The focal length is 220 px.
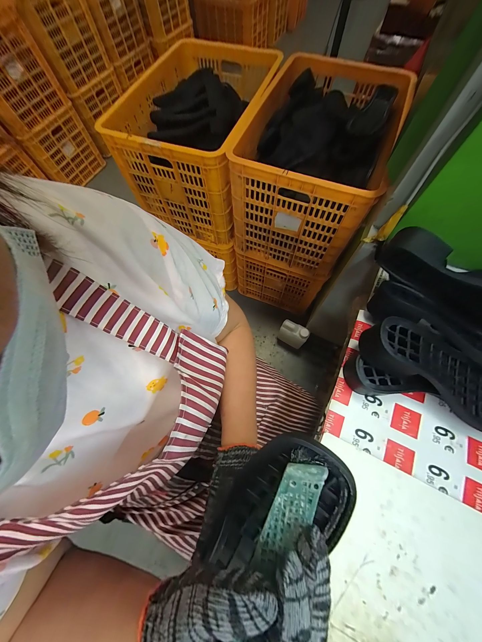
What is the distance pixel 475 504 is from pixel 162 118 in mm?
1273

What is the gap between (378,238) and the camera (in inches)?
18.10

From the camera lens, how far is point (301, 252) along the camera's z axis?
80.4 centimetres

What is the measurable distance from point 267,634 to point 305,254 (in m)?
0.832

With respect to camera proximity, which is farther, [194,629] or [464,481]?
[464,481]

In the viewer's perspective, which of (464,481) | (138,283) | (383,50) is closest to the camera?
(138,283)

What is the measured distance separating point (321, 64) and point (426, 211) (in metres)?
0.831

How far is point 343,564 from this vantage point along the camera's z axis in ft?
0.892

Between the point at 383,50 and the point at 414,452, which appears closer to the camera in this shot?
the point at 414,452

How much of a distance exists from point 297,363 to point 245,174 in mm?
881

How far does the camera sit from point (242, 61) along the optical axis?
915mm

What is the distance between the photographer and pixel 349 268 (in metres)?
0.601

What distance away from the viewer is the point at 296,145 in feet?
2.458

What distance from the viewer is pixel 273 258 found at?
0.913 meters

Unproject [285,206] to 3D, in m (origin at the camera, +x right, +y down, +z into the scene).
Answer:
(0.136, -0.346, 0.661)

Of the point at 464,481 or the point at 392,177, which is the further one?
the point at 392,177

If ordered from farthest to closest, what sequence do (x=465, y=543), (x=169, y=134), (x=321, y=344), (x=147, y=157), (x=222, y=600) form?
(x=321, y=344) > (x=169, y=134) > (x=147, y=157) > (x=465, y=543) > (x=222, y=600)

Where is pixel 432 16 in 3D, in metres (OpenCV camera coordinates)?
(0.778, -1.238, 0.887)

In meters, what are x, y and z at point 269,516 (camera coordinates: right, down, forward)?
(0.021, 0.140, 0.156)

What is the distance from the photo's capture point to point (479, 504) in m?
0.293

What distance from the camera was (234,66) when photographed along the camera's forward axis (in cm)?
96.0

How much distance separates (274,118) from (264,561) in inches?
40.13

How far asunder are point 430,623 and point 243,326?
0.415 m
